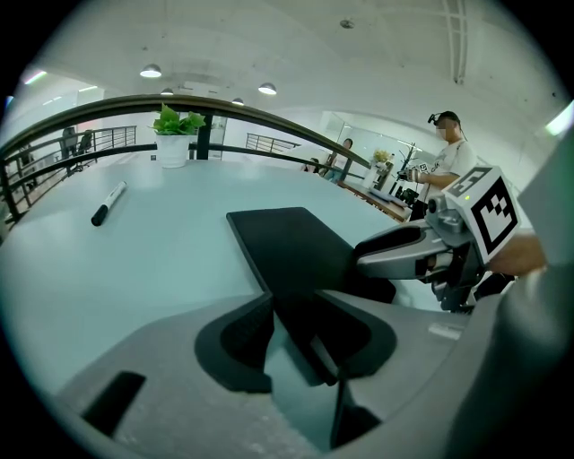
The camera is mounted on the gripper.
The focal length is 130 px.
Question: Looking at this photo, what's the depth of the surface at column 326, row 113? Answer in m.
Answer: 3.36 m, roughly.

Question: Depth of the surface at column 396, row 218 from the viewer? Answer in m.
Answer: It's roughly 0.78 m from the lens.

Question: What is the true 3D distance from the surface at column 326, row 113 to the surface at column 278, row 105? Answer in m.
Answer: Around 2.19 m.

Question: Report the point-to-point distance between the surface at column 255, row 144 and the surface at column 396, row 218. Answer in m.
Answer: About 7.07 m, straight-line.

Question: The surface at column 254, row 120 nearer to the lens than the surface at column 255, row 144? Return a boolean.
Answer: true

